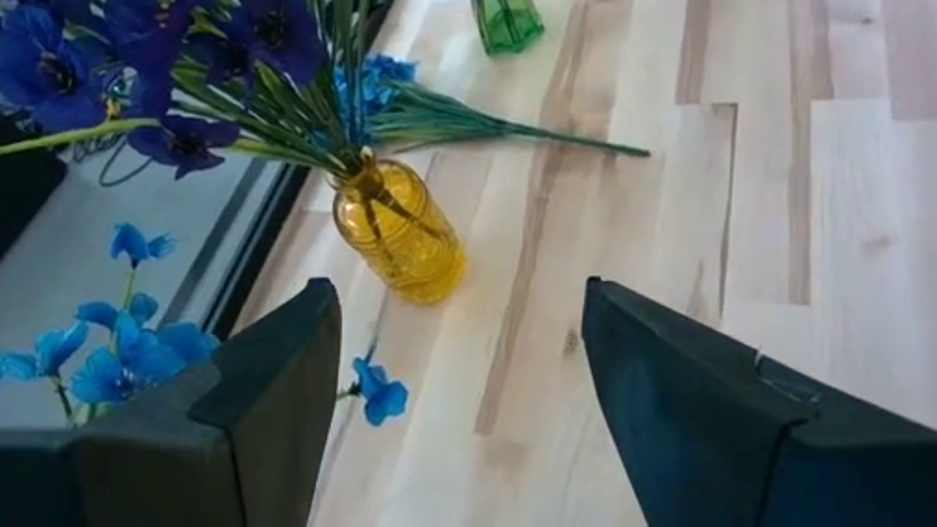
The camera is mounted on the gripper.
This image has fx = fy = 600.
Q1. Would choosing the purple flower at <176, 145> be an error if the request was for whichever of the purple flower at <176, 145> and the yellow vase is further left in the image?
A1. no

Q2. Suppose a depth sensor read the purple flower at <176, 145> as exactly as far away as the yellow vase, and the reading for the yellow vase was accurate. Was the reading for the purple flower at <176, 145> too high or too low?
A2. too high

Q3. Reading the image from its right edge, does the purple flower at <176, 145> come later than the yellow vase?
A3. yes

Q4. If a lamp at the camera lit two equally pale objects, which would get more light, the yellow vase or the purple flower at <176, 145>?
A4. the purple flower

